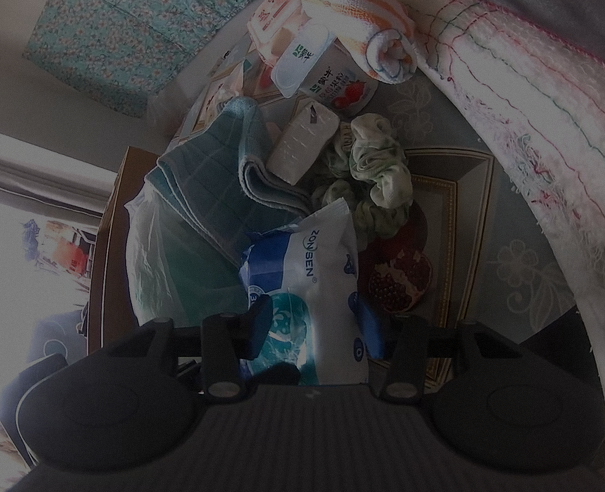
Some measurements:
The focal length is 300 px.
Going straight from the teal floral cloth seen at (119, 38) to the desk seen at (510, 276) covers 2.09 m.
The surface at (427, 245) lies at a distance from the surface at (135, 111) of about 2.22 m.
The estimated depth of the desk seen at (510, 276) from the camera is 0.12 m.
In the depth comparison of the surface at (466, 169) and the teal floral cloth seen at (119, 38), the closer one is the surface at (466, 169).
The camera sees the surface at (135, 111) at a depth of 1.73 m.
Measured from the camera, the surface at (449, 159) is 0.16 m away.
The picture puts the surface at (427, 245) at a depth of 0.16 m.
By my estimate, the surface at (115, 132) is 1.60 m from the camera.
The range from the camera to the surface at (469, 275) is 0.14 m.
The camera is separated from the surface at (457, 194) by 0.15 m.
